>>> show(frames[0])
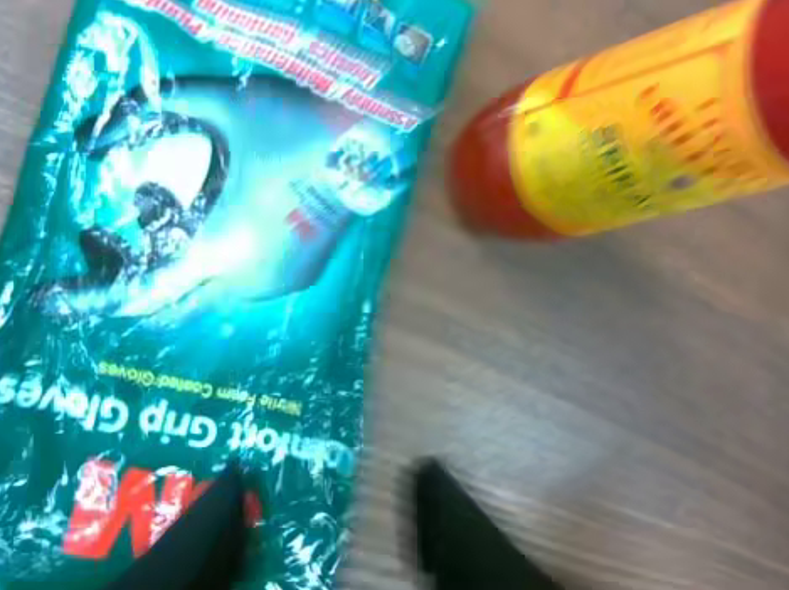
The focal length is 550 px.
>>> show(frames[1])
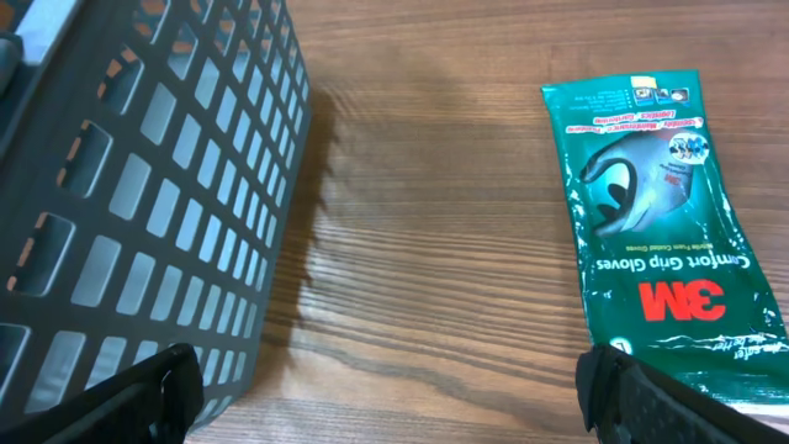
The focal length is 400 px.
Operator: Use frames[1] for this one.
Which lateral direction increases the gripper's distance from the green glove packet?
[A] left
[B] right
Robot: [A] left
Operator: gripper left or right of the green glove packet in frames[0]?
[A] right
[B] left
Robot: [A] right
